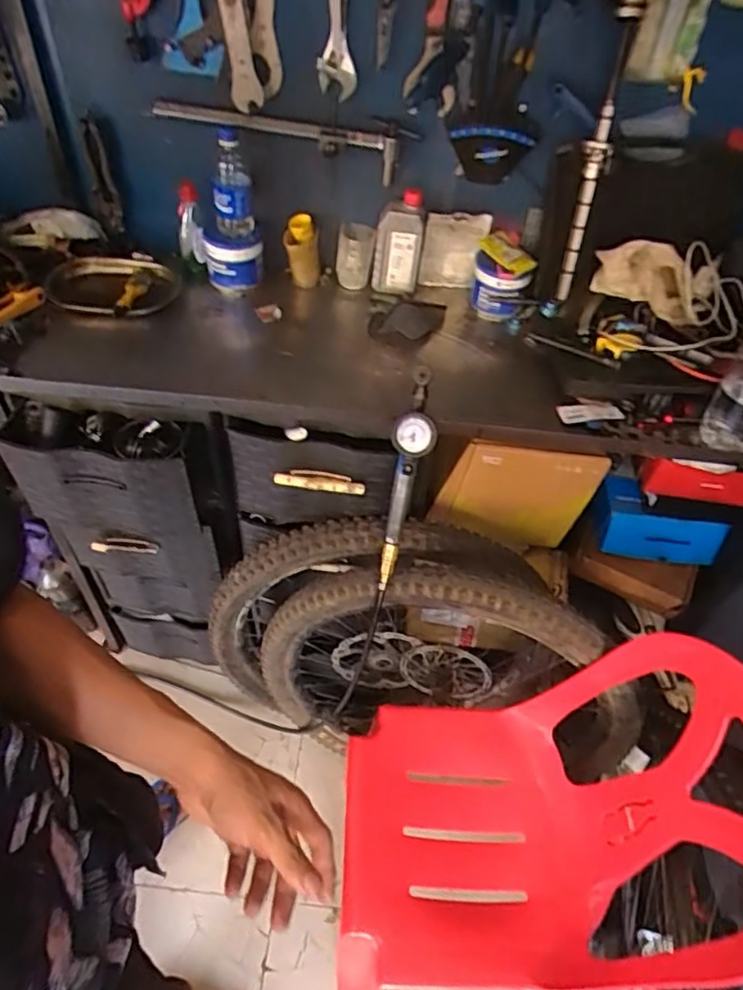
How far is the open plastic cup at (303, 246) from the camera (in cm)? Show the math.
Endpoints: (298, 212), (303, 289)
Real span ~ 14.0 cm
Apparent span = sqrt((303 - 298)**2 + (289 - 212)**2) = 77 px
Focal length ~ 620 px
Depth = focal length * real span / apparent span = 620 * 14.0 / 77 = 112.7 cm
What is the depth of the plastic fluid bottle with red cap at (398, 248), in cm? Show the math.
Endpoints: (407, 187), (392, 296)
Real span ~ 19.6 cm
Apparent span = sqrt((407 - 392)**2 + (296 - 187)**2) = 110 px
Depth = focal length * real span / apparent span = 620 * 19.6 / 110 = 110.5 cm
